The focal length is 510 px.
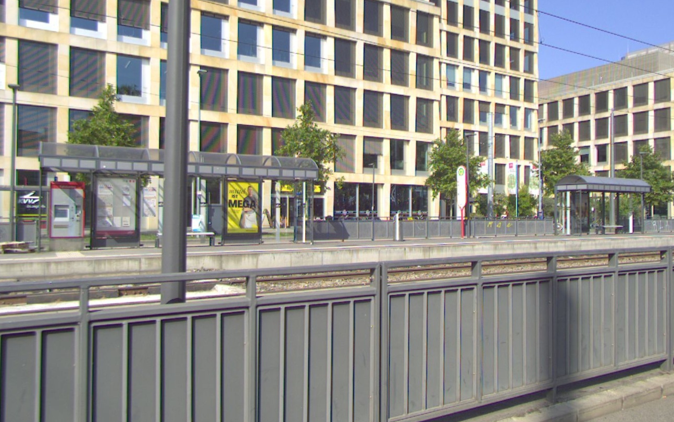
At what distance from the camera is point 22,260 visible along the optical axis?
10963 millimetres

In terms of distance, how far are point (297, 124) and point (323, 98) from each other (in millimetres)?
8511

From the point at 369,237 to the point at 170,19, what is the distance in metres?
16.8

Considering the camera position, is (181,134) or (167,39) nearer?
(167,39)

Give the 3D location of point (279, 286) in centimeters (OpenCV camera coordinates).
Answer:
(-109, 138, 975)

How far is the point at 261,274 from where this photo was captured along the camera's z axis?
11347 mm

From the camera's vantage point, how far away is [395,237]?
18987mm

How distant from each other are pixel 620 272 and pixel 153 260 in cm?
999

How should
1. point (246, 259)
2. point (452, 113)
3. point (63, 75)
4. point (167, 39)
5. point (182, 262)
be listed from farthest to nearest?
1. point (452, 113)
2. point (63, 75)
3. point (246, 259)
4. point (182, 262)
5. point (167, 39)

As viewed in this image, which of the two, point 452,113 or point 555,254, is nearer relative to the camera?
point 555,254

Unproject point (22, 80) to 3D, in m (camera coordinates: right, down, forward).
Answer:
(-18.72, -7.46, 30.02)

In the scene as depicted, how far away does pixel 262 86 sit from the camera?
1482 inches

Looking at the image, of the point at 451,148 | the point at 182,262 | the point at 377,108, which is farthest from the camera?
the point at 377,108

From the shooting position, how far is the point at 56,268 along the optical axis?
11353 millimetres

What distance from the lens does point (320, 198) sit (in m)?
40.8

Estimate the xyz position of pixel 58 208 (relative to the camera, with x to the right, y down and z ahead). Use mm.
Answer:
(-8113, -81, 14789)

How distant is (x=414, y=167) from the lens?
45580mm

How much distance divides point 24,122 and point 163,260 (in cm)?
2355

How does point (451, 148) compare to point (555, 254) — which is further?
point (451, 148)

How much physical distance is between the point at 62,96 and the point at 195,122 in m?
8.19

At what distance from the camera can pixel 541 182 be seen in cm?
4626

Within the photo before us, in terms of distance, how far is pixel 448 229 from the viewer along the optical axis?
23.3 m

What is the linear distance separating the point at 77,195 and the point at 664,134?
7418 centimetres
